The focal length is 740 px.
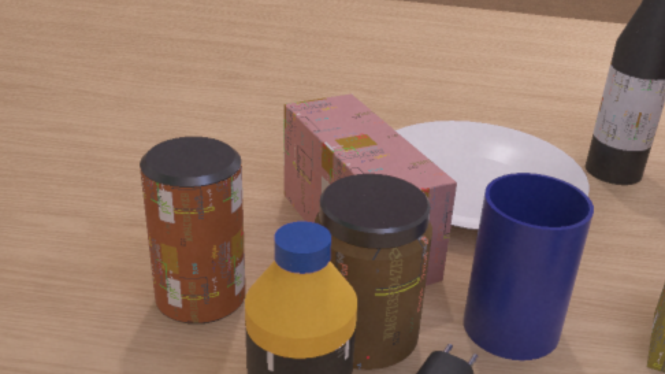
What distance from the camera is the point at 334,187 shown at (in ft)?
1.600

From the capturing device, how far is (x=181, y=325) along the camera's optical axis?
1.778 ft

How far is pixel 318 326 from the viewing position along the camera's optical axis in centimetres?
39.2

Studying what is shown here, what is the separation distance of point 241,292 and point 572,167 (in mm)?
367

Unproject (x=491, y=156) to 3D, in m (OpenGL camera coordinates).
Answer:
(0.168, 0.032, -0.775)

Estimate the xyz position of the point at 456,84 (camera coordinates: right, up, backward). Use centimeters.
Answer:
(16.0, 13.2, -95.5)

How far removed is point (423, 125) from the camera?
0.796 m

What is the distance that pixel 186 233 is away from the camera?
1.634 ft

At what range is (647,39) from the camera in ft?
2.213

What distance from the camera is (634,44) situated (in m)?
0.682

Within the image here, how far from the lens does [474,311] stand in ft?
1.726

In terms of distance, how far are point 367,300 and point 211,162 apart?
0.138 m

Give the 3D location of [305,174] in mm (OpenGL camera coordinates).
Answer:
(-22, 10, -640)

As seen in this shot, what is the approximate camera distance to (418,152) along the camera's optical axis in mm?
586
